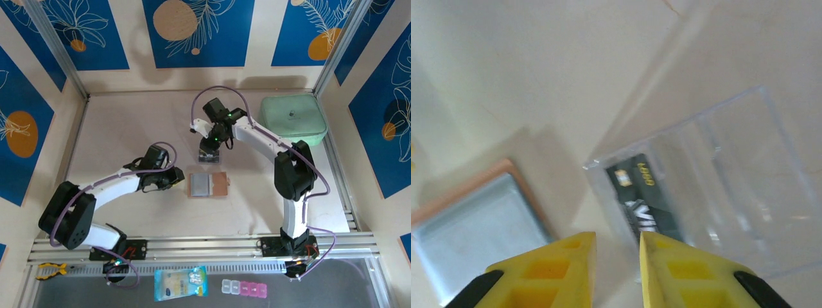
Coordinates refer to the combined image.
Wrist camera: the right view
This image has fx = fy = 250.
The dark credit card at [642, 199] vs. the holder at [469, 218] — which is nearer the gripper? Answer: dark credit card
